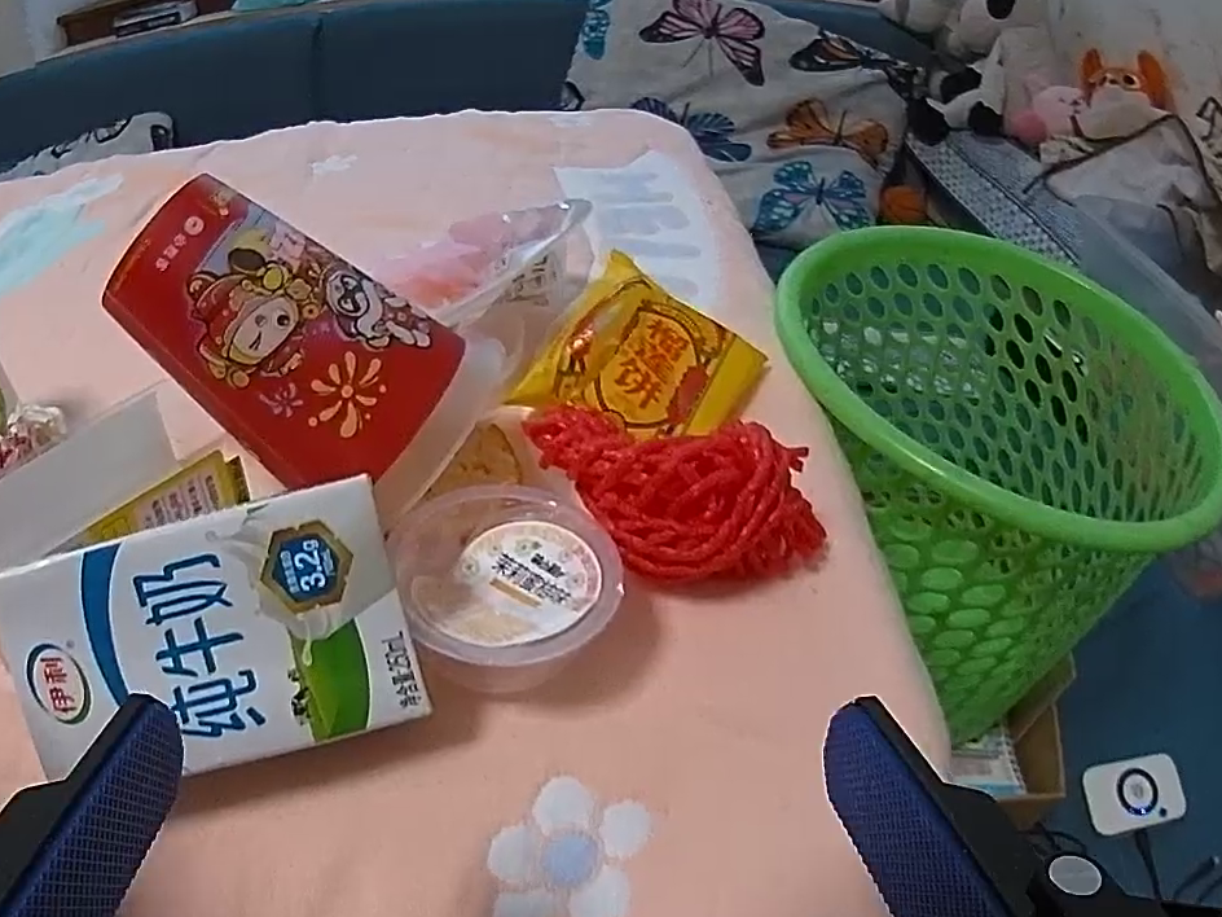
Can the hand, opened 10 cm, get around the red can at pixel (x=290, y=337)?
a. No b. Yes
b
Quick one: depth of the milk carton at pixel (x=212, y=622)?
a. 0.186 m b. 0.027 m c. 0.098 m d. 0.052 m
a
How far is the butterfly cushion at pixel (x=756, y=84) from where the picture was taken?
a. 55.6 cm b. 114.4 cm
b
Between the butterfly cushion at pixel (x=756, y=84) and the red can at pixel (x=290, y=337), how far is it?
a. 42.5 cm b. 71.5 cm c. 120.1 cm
c
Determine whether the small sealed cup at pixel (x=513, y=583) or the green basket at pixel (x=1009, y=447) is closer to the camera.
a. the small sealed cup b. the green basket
a
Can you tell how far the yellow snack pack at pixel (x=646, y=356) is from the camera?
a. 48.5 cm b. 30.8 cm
b
